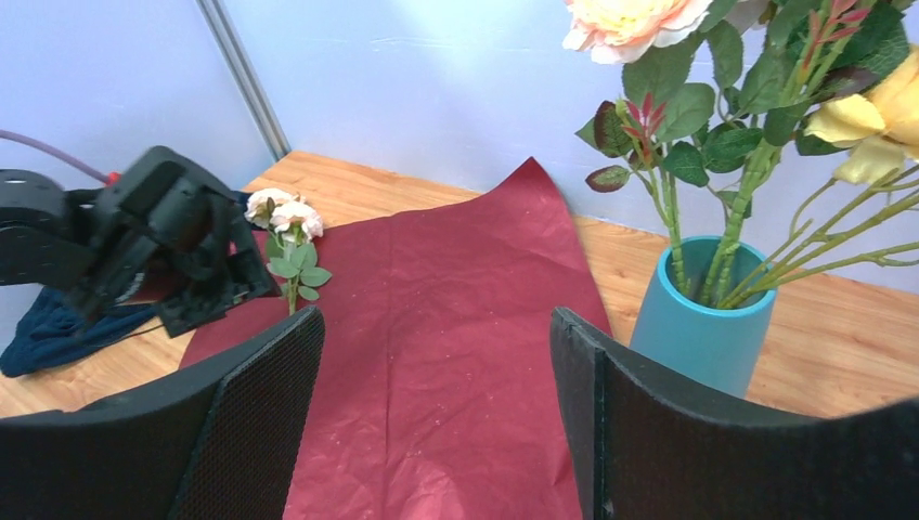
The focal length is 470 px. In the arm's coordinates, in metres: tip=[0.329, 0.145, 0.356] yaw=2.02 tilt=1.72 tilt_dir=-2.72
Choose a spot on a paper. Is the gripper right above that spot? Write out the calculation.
Paper: at (435, 432)
Spot straight below the gripper: below the picture
Offset right in the picture ≈ -0.058 m
Offset up in the picture ≈ 0.142 m
Picture right, in the arm's axes = (cos(yaw), sin(yaw)) = (cos(2.02), sin(2.02)) = (-0.434, 0.901)
Picture up, in the arm's axes = (-sin(yaw), cos(yaw)) = (-0.901, -0.434)
Move = offset right · picture right + offset up · picture up = -0.058 · (-0.434, 0.901) + 0.142 · (-0.901, -0.434) = (-0.103, -0.114) m
New position = tip + move = (0.329, 0.145) + (-0.103, -0.114) = (0.226, 0.031) m
Length of the move = √((-0.103)² + (-0.114)²) = 0.154 m
Lined up (within 0.02 m)? 0.154 ≥ 0.02, so no
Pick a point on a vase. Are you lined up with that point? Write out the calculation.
Vase: at (703, 340)
Spot straight below the gripper: below the picture
Offset right in the picture ≈ 0.147 m
Offset up in the picture ≈ 0.088 m
Picture right, in the arm's axes = (cos(yaw), sin(yaw)) = (cos(2.02), sin(2.02)) = (-0.434, 0.901)
Picture up, in the arm's axes = (-sin(yaw), cos(yaw)) = (-0.901, -0.434)
Move = offset right · picture right + offset up · picture up = 0.147 · (-0.434, 0.901) + 0.088 · (-0.901, -0.434) = (-0.143, 0.094) m
New position = tip + move = (0.329, 0.145) + (-0.143, 0.094) = (0.186, 0.239) m
Length of the move = √((-0.143)² + 0.094²) = 0.171 m
Lined up (within 0.02 m)? 0.171 ≥ 0.02, so no
